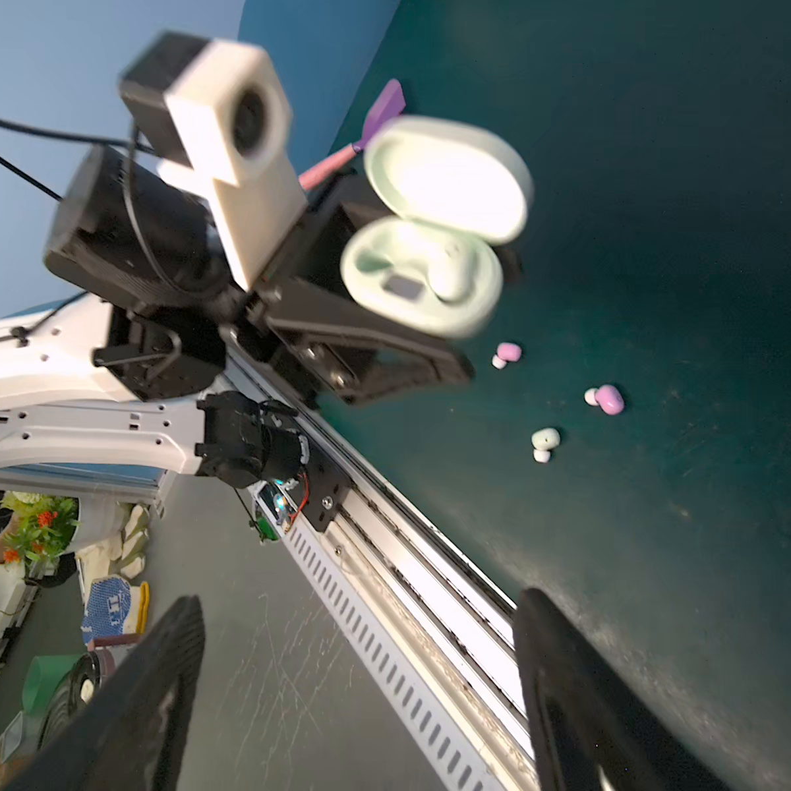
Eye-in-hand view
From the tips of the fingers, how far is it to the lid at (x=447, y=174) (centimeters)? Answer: 12.1cm
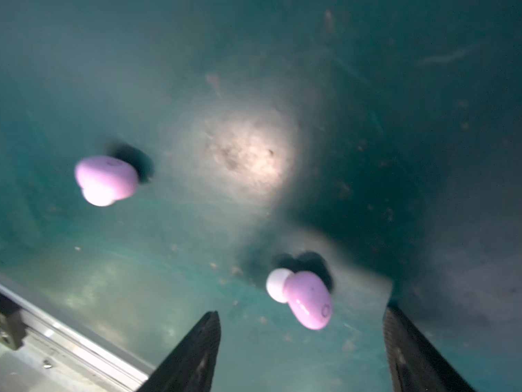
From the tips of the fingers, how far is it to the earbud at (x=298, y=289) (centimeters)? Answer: 1.6cm
